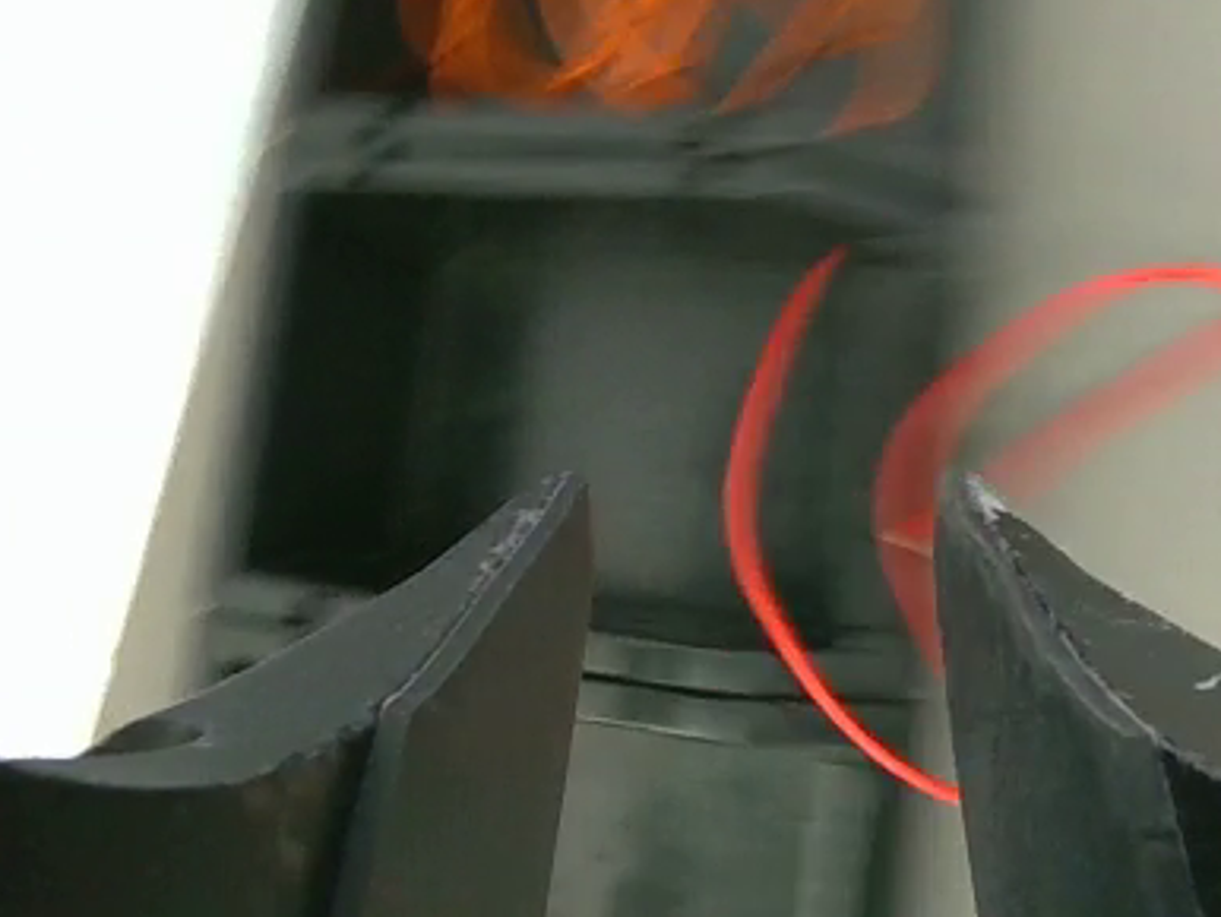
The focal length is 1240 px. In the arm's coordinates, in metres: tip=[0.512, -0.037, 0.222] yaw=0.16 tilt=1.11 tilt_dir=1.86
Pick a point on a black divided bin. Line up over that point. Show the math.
Black divided bin: pixel (517, 295)
Spot straight below the gripper: (950, 569)
Error right in the image ≈ -0.131 m
Error up in the image ≈ 0.085 m
Image right, in the arm's axes = (cos(yaw), sin(yaw)) = (cos(0.16), sin(0.16)) = (0.987, 0.159)
Image up, in the arm's axes = (-sin(yaw), cos(yaw)) = (-0.159, 0.987)
Move = error right · image right + error up · image up = -0.131 · (0.987, 0.159) + 0.085 · (-0.159, 0.987) = (-0.143, 0.063) m
Target = tip + move = (0.512, -0.037) + (-0.143, 0.063) = (0.369, 0.026) m
Length of the move = √((-0.143)² + 0.063²) = 0.156 m
Lined up before the move (within 0.02 m)? 0.156 ≥ 0.02, so no
